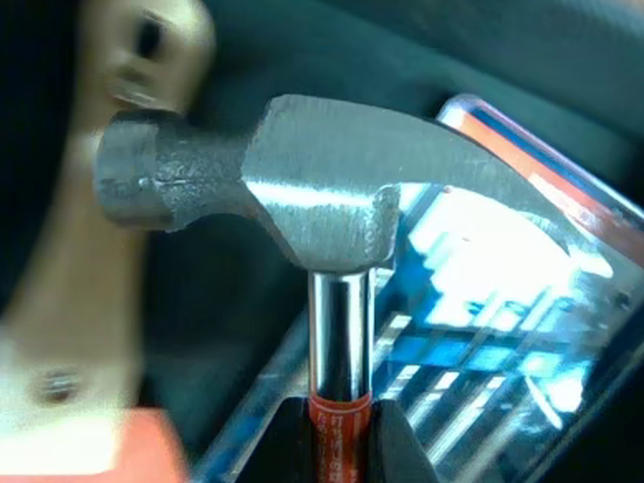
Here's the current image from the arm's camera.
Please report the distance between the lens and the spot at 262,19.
approximately 5.3 in

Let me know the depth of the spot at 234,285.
approximately 5.8 in

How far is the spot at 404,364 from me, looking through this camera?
approximately 5.6 in

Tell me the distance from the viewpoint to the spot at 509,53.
approximately 5.0 in

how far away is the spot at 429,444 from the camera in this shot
approximately 5.8 in

